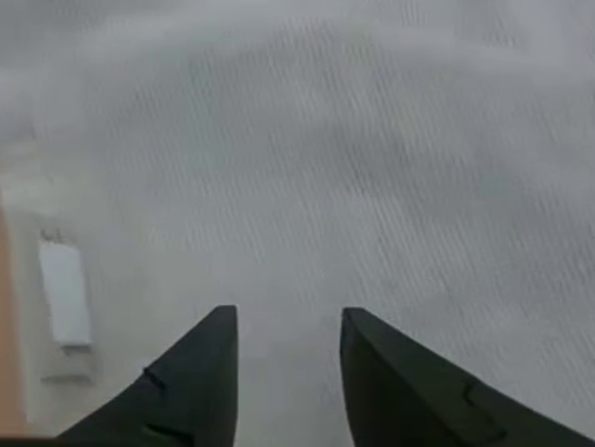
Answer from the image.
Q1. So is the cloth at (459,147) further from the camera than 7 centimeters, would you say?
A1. yep

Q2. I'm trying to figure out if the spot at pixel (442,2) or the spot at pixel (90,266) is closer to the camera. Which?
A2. the spot at pixel (90,266)

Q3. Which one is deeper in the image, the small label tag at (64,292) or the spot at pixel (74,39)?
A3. the spot at pixel (74,39)

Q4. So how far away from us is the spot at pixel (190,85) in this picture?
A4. about 16.9 centimeters

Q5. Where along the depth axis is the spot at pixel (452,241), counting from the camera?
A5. about 15.0 centimeters

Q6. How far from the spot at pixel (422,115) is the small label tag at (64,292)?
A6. about 11.3 centimeters

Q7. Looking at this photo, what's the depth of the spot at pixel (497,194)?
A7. about 15.4 centimeters

